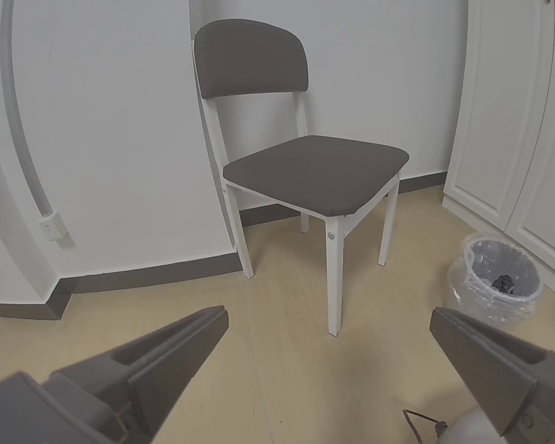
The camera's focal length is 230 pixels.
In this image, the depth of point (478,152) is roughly 686 millimeters.
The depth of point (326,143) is 636 millimeters.
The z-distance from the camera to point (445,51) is 732 millimeters.
